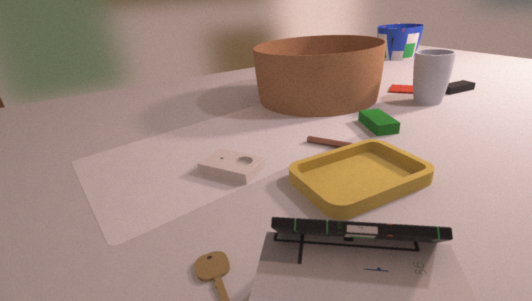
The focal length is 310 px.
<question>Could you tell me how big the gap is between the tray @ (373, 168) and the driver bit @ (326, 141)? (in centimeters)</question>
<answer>1 cm</answer>
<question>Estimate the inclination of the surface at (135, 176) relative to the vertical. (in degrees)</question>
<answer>90°</answer>
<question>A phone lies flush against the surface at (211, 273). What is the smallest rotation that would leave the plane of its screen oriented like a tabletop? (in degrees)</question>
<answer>1°</answer>
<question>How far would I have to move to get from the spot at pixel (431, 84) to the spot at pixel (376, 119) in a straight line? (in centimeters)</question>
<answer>14 cm</answer>
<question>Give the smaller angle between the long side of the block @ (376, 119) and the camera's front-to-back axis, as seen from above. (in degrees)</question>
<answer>7°</answer>
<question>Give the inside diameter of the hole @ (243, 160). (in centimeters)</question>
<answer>2 cm</answer>
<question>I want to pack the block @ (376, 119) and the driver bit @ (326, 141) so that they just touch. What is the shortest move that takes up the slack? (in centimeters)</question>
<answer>5 cm</answer>
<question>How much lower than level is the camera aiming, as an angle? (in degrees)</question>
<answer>26°</answer>
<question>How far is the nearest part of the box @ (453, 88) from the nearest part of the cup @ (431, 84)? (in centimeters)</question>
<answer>3 cm</answer>
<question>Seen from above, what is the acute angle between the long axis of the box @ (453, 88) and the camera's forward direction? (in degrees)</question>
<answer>71°</answer>
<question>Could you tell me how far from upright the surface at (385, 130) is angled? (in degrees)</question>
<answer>0°</answer>
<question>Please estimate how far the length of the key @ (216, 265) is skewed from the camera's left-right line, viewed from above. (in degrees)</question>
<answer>67°</answer>
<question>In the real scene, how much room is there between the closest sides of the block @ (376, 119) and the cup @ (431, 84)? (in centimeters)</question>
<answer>9 cm</answer>
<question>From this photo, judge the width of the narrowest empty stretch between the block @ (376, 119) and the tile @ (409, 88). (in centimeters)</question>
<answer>14 cm</answer>
